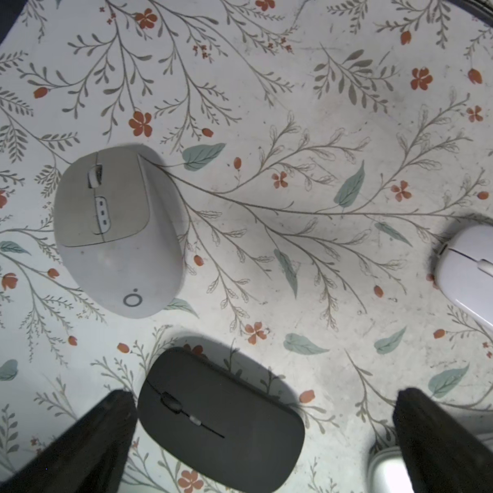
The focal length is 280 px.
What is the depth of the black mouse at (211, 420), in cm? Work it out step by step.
True span ≈ 10.9 cm
Edge pixels: (144, 382), (293, 468)
Span in the image = √((293 − 144)² + (468 − 382)²) = 172 px
Depth = focal length × true span / span in the image = 280 × 10.9 / 172 = 17.7 cm
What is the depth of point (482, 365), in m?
0.190
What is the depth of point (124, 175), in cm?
17.6
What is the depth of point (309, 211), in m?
0.198
